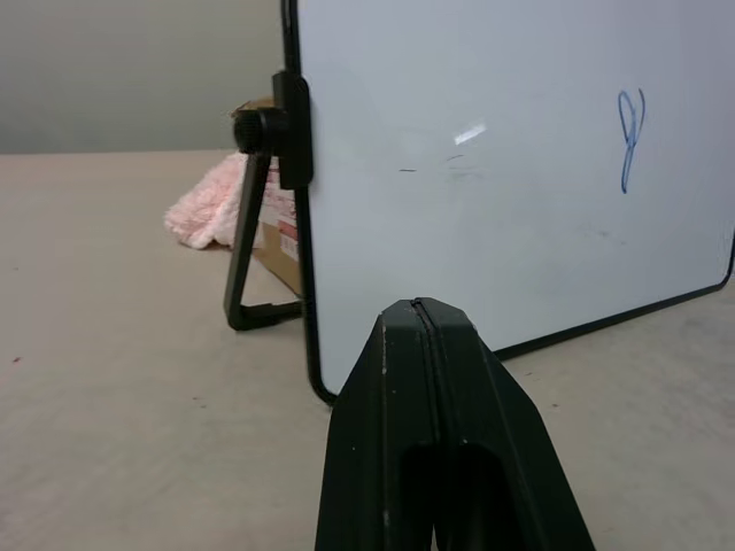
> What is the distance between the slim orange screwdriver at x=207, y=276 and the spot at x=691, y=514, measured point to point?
not visible
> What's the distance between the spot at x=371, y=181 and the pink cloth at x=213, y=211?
206 mm
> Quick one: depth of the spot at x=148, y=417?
173 mm
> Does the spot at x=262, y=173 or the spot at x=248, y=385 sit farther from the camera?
the spot at x=248, y=385
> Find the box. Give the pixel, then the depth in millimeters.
x=277, y=235, 263 mm
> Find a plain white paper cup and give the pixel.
plain white paper cup not found
